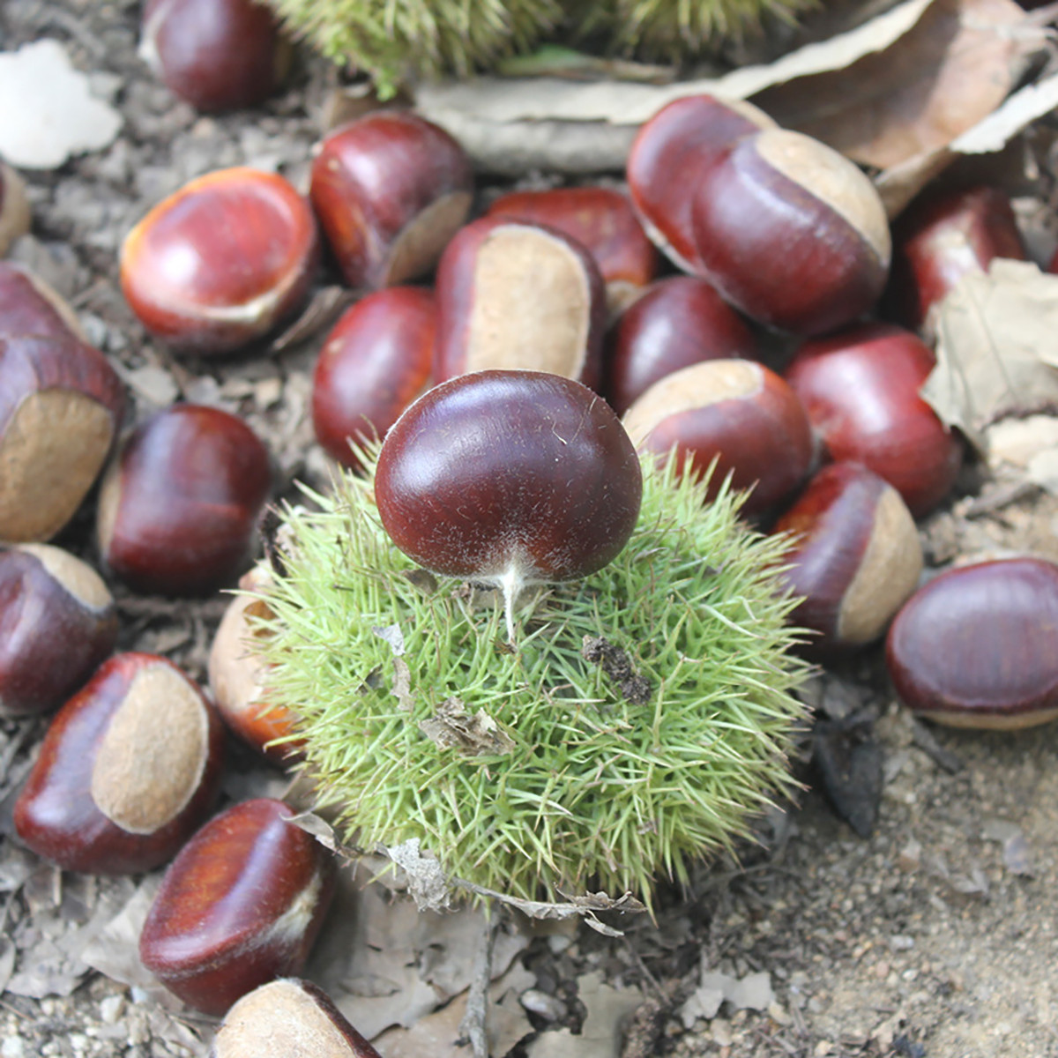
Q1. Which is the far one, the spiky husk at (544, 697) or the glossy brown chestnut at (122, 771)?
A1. glossy brown chestnut

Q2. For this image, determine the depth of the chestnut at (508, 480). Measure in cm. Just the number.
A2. 16.4

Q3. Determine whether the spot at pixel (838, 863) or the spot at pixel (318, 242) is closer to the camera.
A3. spot at pixel (838, 863)

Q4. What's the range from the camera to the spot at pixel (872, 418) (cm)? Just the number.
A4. 23.9

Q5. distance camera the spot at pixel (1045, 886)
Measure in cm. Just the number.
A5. 21.0

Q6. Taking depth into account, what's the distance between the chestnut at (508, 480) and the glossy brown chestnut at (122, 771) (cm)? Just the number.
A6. 8.0

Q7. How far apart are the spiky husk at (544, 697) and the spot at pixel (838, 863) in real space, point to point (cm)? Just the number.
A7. 6.6

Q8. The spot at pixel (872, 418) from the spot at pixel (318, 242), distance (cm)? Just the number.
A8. 9.8

